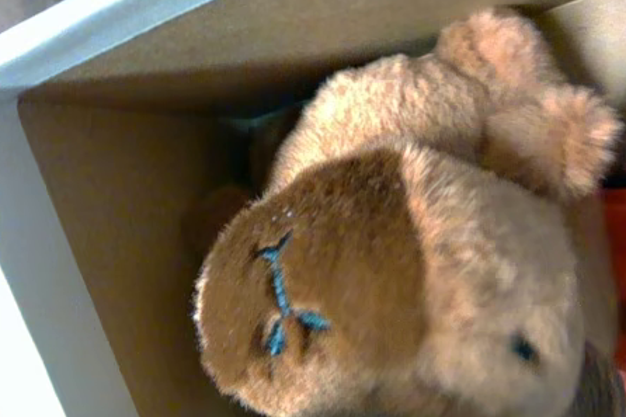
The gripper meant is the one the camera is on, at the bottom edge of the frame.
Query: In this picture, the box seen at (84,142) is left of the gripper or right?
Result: left
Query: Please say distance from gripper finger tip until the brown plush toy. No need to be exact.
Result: ~36 mm
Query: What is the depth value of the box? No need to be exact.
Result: ~82 mm
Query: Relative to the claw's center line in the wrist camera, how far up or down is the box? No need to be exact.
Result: 54 mm up
